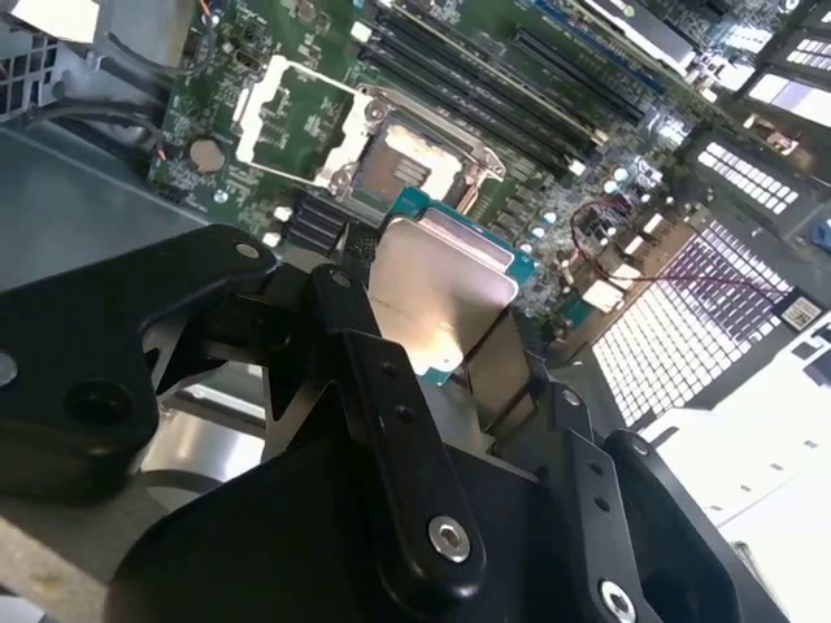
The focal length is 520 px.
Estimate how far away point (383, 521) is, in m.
0.063
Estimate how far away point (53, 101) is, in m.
0.306
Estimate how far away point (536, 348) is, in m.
0.140
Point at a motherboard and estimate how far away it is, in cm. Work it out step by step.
Location: (521, 110)
Edge pixels: (156, 158), (673, 158)
Size in the image = 673 - 156 = 517 px
True size ≈ 32.0 cm
Distance = focal length * true size / size in the image = 520 * 32.0 / 517 = 32.2 cm
